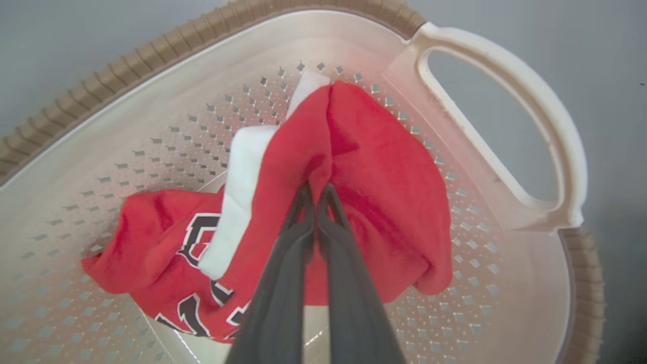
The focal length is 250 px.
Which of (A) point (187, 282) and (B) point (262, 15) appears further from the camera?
(A) point (187, 282)

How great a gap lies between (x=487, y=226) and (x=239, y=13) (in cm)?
19.9

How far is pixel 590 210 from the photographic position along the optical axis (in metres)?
0.279

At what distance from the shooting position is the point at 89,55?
15.7cm

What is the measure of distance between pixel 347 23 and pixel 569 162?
0.132 m

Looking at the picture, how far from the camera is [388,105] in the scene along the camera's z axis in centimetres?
18.8

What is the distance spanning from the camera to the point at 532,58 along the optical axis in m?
0.291

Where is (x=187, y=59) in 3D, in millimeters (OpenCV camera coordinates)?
(-66, -57, 122)

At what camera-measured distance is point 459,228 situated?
0.647ft

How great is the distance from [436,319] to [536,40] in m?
0.344

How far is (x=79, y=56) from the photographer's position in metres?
0.154

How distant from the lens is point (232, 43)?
126 millimetres

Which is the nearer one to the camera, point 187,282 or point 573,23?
point 187,282

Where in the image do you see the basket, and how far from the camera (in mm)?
(152, 116), 137 mm

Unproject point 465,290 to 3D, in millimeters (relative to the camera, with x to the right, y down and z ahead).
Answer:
(106, 85, 182)

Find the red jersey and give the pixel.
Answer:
(389,202)

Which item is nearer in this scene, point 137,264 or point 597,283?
point 597,283

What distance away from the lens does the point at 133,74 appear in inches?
4.41

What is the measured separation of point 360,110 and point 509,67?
0.246 feet
